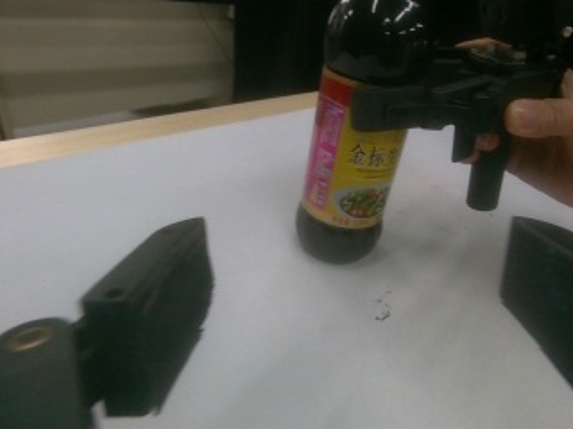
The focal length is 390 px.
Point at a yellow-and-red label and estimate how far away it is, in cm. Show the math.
Position in the image: (353, 156)
Edge pixels: (312, 145), (399, 159)
Size in the image = sqrt((399 - 312)**2 + (159 - 145)**2) = 88 px
Physical size ~ 5.6 cm
Depth = focal length * physical size / size in the image = 390 * 5.6 / 88 = 24.8 cm
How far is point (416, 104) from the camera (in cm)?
20.6
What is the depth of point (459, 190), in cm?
42.8
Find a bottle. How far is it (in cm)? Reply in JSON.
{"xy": [375, 36], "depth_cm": 20.2}
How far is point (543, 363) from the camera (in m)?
0.239
